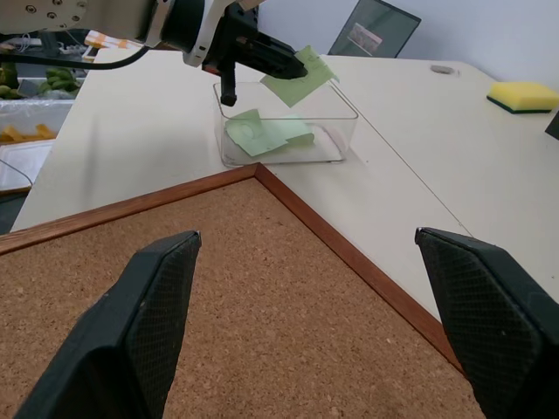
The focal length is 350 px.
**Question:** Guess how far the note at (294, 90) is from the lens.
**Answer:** 38.0 centimeters from the camera.

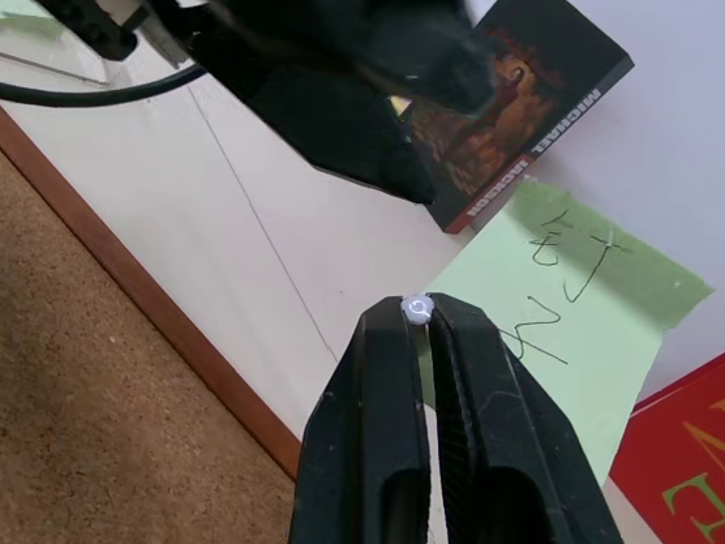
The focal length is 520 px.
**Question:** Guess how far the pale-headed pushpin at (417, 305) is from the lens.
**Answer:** 9.9 centimeters from the camera.

